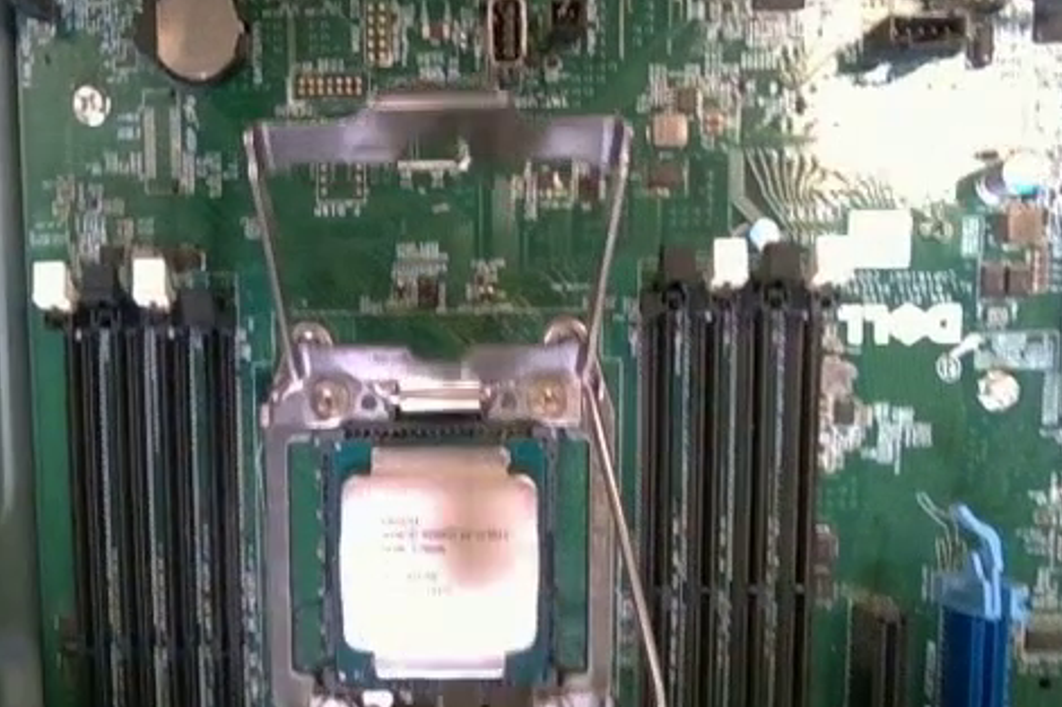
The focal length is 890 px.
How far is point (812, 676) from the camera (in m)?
0.20
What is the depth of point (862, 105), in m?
0.18
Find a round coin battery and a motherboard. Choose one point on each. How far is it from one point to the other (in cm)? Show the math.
Round coin battery: pixel (197, 28), depth ≈ 18.3 cm
Motherboard: pixel (746, 181), depth ≈ 18.7 cm
Gap across the image ≈ 11.9 cm
Depth gap = 18.7 - 18.3 = 0.4 cm
Straight-line distance = sqrt(gap across the image^2 + depth gap^2) = sqrt(11.9^2 + 0.4^2) = 11.9 cm
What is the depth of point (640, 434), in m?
0.19
